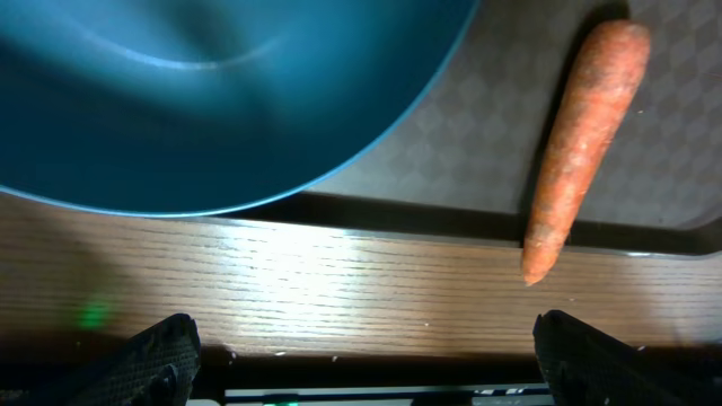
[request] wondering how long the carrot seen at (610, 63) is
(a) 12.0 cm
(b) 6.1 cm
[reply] (a) 12.0 cm
